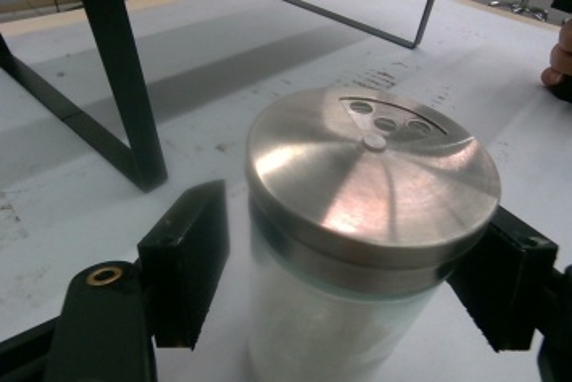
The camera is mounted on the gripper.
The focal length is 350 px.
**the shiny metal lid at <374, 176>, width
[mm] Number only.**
42

